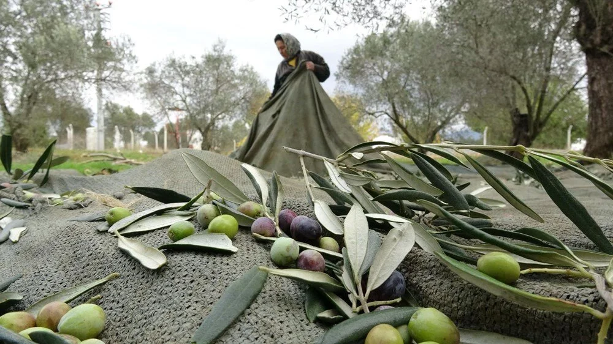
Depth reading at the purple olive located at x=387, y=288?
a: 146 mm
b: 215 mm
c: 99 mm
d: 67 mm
b
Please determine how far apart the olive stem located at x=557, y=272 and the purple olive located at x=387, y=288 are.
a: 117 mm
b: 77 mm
b
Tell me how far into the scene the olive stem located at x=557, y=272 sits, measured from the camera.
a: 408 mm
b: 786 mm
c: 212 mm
c
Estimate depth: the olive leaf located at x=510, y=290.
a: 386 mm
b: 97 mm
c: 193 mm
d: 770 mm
c
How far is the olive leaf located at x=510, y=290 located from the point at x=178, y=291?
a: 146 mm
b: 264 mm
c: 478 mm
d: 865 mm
a
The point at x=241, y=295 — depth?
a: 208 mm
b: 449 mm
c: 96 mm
a
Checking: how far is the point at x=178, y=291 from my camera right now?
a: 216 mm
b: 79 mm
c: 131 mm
a
